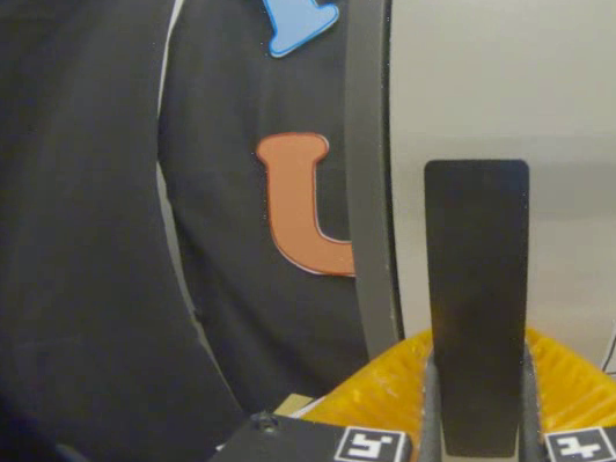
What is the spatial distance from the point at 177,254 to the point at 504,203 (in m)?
1.046

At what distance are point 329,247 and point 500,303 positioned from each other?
669 mm

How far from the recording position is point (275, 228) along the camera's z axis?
83.3cm

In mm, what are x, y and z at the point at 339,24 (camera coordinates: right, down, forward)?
(24, -466, 667)

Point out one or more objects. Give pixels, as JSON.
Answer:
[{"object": "booth wall", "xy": [70, 227]}]

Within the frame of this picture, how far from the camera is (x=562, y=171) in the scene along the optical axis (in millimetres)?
109

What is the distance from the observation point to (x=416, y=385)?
0.106 m

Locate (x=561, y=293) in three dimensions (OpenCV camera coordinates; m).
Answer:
(0.093, 0.030, 0.120)

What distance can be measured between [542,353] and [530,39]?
0.130m

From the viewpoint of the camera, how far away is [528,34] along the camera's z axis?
0.331 ft

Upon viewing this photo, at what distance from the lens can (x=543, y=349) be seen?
0.107m

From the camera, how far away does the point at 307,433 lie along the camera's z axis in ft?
0.260

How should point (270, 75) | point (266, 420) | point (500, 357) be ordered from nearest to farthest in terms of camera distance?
point (266, 420)
point (500, 357)
point (270, 75)

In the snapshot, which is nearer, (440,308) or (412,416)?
(412,416)

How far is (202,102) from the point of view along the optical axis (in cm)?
88.4

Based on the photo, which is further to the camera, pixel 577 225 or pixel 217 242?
pixel 217 242

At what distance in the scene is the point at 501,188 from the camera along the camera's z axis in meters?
0.093

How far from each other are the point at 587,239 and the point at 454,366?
0.239ft
